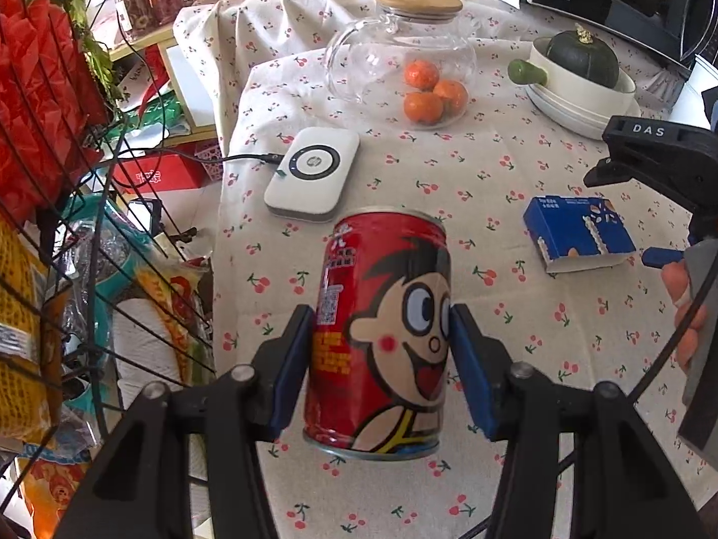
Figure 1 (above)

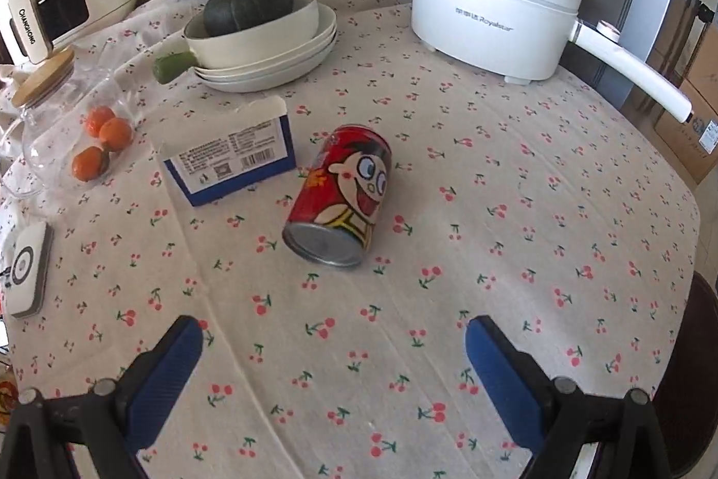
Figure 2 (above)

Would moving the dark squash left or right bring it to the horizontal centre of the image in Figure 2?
Right.
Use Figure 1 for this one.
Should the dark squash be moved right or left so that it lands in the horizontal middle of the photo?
Left.
